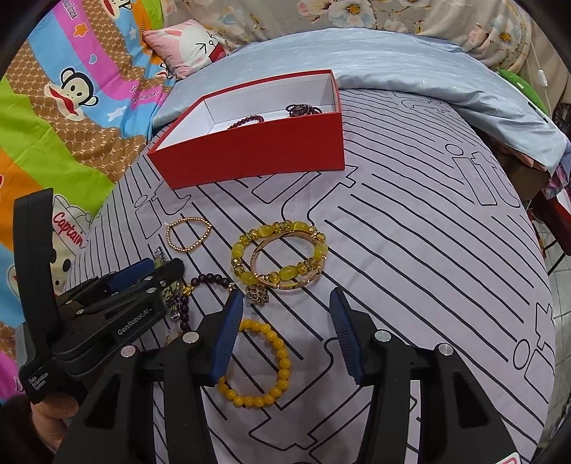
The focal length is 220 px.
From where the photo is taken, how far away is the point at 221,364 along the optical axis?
7.3 cm

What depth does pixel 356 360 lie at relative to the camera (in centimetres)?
7.0

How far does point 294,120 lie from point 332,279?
13.7 cm

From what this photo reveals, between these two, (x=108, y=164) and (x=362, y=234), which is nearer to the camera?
(x=362, y=234)

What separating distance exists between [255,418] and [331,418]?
51 millimetres

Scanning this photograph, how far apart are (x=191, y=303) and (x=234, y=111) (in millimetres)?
325

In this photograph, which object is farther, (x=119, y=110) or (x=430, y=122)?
(x=119, y=110)

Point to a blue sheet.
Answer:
[392,57]

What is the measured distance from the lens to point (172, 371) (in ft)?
0.184

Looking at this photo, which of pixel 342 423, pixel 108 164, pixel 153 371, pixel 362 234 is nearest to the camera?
pixel 153 371

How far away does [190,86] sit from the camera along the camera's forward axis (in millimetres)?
522

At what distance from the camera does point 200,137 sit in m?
0.194

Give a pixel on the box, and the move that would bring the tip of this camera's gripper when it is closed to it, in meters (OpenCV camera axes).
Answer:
[257,157], offset (-0.031, -0.121, 0.084)

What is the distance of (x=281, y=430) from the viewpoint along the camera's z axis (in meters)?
0.105

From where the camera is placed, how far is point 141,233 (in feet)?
0.783

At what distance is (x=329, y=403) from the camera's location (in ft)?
0.366

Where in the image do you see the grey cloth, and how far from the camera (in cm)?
(428, 268), 14.3 cm

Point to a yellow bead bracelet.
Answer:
[271,371]

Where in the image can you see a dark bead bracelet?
[207,281]

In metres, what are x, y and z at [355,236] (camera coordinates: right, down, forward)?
(0.055, -0.003, 0.174)

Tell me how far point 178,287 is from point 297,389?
0.133 m

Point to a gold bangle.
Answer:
(281,255)

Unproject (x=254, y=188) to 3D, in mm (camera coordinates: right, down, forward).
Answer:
(-34, -55, 229)
